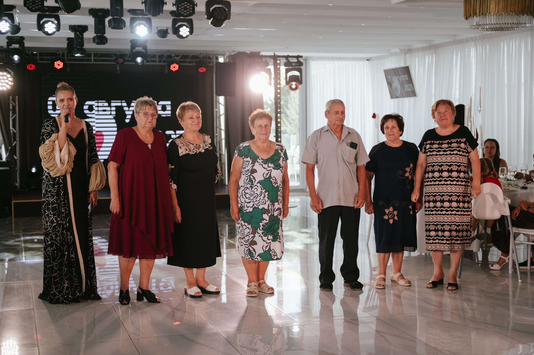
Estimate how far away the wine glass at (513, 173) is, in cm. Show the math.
Edge pixels: (513, 164), (513, 180)
True span: about 17.6 cm
Span in the image = 180 - 164 = 16 px
Focal length: about 810 px
Depth = focal length * true span / span in the image = 810 * 17.6 / 16 = 891.0 cm
